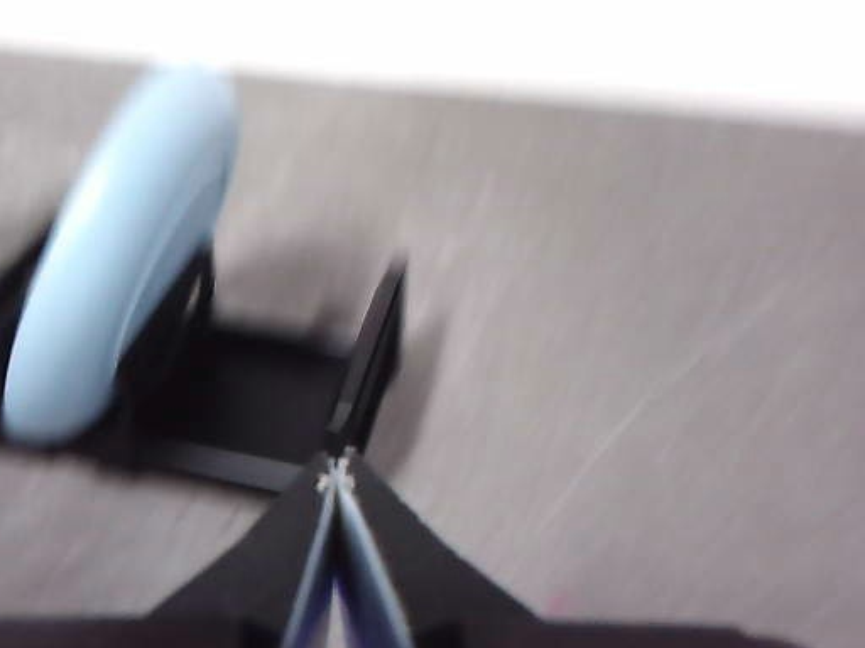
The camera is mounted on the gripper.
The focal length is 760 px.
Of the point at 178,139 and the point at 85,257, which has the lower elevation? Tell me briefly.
It's the point at 85,257.
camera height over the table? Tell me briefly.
The camera is at 32.3 cm.
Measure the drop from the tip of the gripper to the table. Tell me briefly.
The drop is 21.5 cm.
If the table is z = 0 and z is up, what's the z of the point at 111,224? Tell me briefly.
Its height is 16.3 cm.
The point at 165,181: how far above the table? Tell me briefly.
It's 16.6 cm up.
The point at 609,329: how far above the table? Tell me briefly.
Its height is 0.0 cm.
